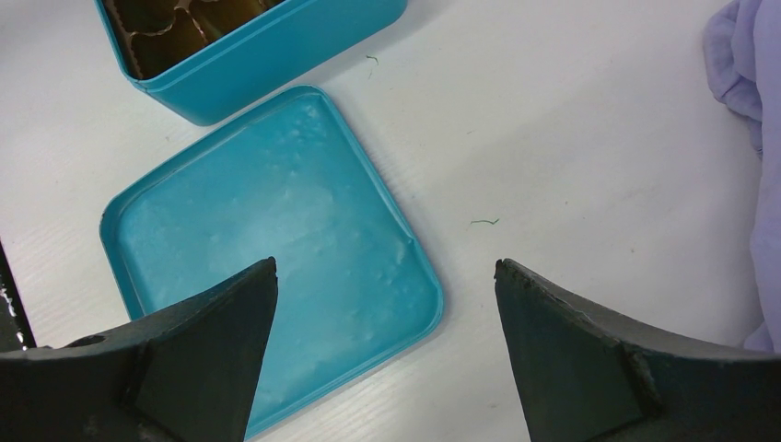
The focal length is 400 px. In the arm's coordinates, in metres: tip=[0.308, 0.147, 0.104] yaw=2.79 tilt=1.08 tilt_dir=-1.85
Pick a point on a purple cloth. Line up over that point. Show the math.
Purple cloth: at (744, 28)
Where the gripper would land: (407, 279)
Error right in the picture ≈ 0.183 m
Error up in the picture ≈ 0.130 m
Picture right, in the arm's axes = (cos(yaw), sin(yaw)) = (cos(2.79), sin(2.79)) = (-0.939, 0.344)
Picture up, in the arm's axes = (-sin(yaw), cos(yaw)) = (-0.344, -0.939)
Move = error right * picture right + error up * picture up = 0.183 * (-0.939, 0.344) + 0.130 * (-0.344, -0.939) = (-0.217, -0.059) m
Goal = tip + move = (0.308, 0.147) + (-0.217, -0.059) = (0.091, 0.088) m
Length of the move = sqrt((-0.217)^2 + (-0.059)^2) = 0.225 m
Lined up to begin with (within 0.02 m)? 0.225 >= 0.02, so no
